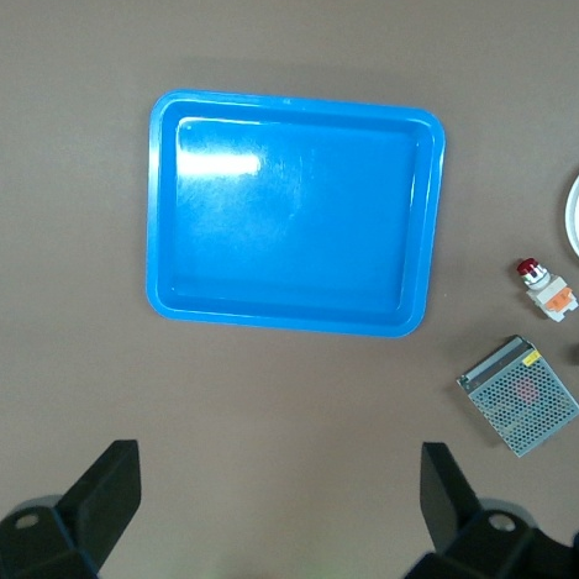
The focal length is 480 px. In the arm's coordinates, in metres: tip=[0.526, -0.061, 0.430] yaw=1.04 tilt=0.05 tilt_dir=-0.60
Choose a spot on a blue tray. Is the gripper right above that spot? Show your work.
Blue tray: at (294, 208)
Going straight down, the gripper lands at: (303, 289)
Gap right in the picture ≈ -0.008 m
Gap up in the picture ≈ 0.100 m
Picture right, in the arm's axes = (cos(yaw), sin(yaw)) = (cos(1.04), sin(1.04)) = (0.506, 0.862)
Picture up, in the arm's axes = (-sin(yaw), cos(yaw)) = (-0.862, 0.506)
Move = gap right × picture right + gap up × picture up = -0.008 × (0.506, 0.862) + 0.100 × (-0.862, 0.506) = (-0.090, 0.044) m
Target = tip + move = (0.526, -0.061) + (-0.090, 0.044) = (0.436, -0.017) m
Length of the move = √((-0.090)² + 0.044²) = 0.100 m
Lined up (within 0.02 m)? 0.100 ≥ 0.02, so no
